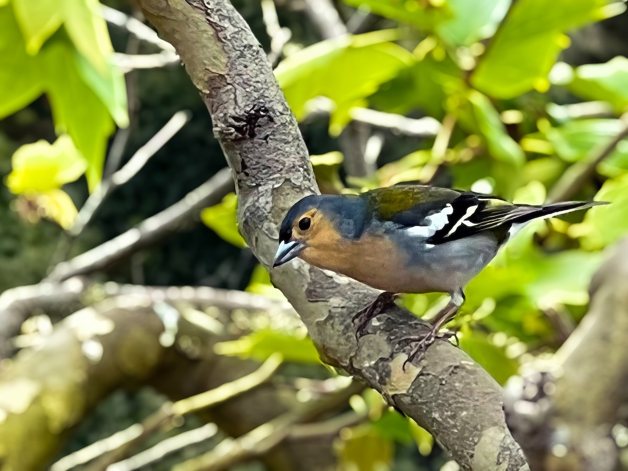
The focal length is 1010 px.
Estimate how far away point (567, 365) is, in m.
0.493
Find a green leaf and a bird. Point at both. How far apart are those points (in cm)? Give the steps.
Green leaf: at (76, 108), depth: about 54.0 cm
Bird: at (406, 242), depth: about 40.1 cm
Offset across the image: about 17.8 cm
Depth offset = 54.0 - 40.1 = 13.9 cm
Distance = sqrt(offset across the image^2 + depth offset^2) = sqrt(17.8^2 + 13.9^2) = 22.6 cm
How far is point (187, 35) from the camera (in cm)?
37.1
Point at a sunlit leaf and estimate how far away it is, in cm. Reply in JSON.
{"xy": [340, 72], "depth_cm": 58.5}
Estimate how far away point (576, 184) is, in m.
0.611
